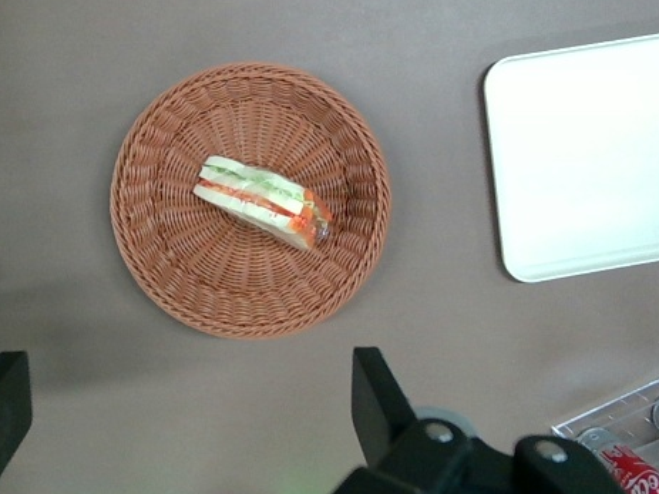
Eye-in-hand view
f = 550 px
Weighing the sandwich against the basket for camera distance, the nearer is the sandwich.
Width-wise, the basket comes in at 29.5 centimeters.
